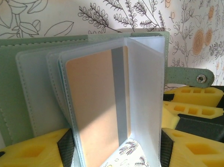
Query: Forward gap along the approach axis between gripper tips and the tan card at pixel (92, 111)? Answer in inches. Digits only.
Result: 0.5
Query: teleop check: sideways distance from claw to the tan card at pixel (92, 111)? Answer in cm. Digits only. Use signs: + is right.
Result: -1.5
